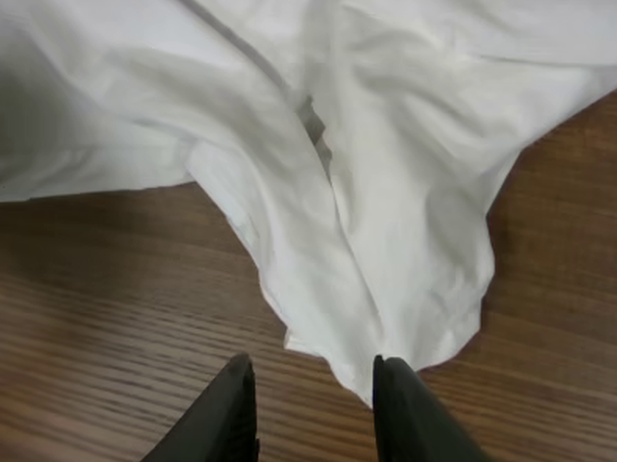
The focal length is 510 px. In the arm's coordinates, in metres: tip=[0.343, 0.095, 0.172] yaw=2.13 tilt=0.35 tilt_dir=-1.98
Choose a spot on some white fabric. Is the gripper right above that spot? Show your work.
White fabric: at (108, 50)
Going straight down, the gripper lands at: (393, 219)
Gap right in the picture ≈ -0.171 m
Gap up in the picture ≈ 0.088 m
Picture right, in the arm's axes = (cos(yaw), sin(yaw)) = (cos(2.13), sin(2.13)) = (-0.531, 0.848)
Picture up, in the arm's axes = (-sin(yaw), cos(yaw)) = (-0.848, -0.531)
Move = gap right × picture right + gap up × picture up = -0.171 × (-0.531, 0.848) + 0.088 × (-0.848, -0.531) = (0.016, -0.192) m
Target = tip + move = (0.343, 0.095) + (0.016, -0.192) = (0.359, -0.097) m
Distance to move = √(0.016² + (-0.192)²) = 0.193 m
Lined up (within 0.02 m)? 0.193 ≥ 0.02, so no
